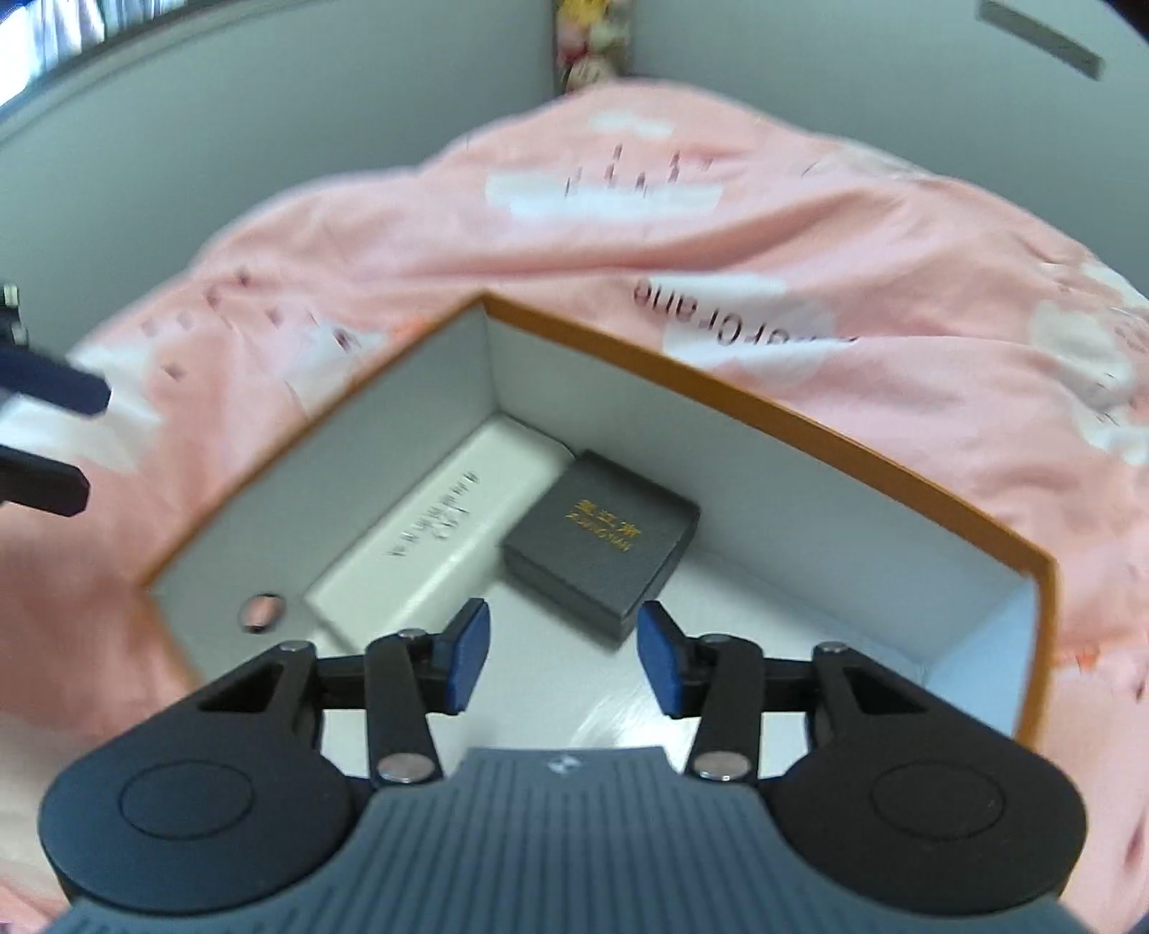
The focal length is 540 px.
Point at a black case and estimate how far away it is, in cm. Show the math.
Pixel: (604, 537)
Edge pixels: (557, 603), (639, 476)
Size in pixels = √((639 - 557)² + (603 - 476)²) = 151 px
Real size ≈ 7.9 cm
Depth = focal length · real size / size in pixels = 540 · 7.9 / 151 = 28.3 cm
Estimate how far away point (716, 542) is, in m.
0.282
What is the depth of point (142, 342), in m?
0.315
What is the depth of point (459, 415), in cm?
29.9
